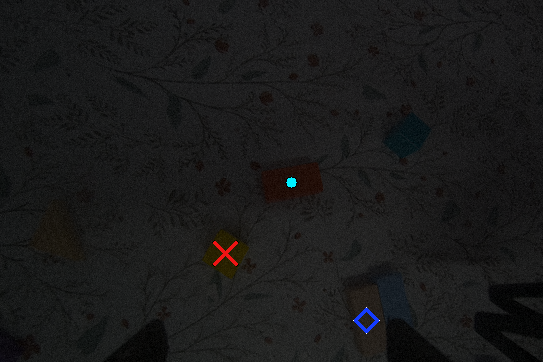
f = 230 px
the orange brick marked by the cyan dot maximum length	0.062 m
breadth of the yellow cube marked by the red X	0.030 m
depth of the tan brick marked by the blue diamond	0.226 m
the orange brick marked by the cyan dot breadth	0.031 m
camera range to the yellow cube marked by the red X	0.201 m
